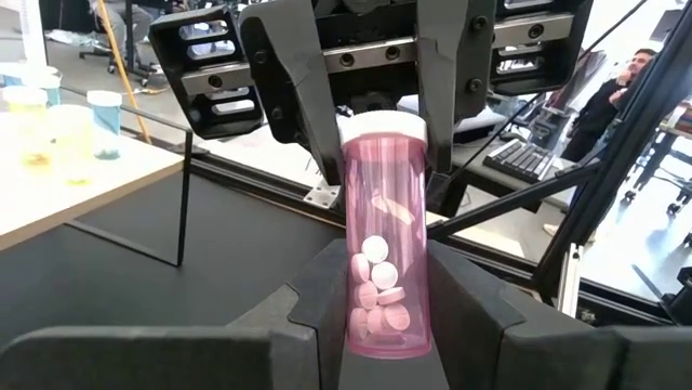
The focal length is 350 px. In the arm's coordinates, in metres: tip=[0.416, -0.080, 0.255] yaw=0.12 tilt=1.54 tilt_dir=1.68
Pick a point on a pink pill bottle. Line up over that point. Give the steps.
Pink pill bottle: at (386, 234)
Going straight down, the gripper lands at: (381, 259)
Error right in the picture ~ -0.004 m
Error up in the picture ~ -0.011 m (measured in the arm's xy plane; from this camera angle, the point appears above the landing spot)
Picture right, in the arm's axes = (cos(yaw), sin(yaw)) = (cos(0.12), sin(0.12)) = (0.993, 0.120)
Picture up, in the arm's axes = (-sin(yaw), cos(yaw)) = (-0.120, 0.993)
Move = error right * picture right + error up * picture up = -0.004 * (0.993, 0.120) + (-0.011) * (-0.120, 0.993) = (-0.003, -0.011) m
Goal = tip + move = (0.416, -0.080) + (-0.003, -0.011) = (0.413, -0.091) m
Length of the move = sqrt((-0.003)**2 + (-0.011)**2) = 0.011 m
Lined up before moving (within 0.02 m)? 0.011 < 0.02, so yes
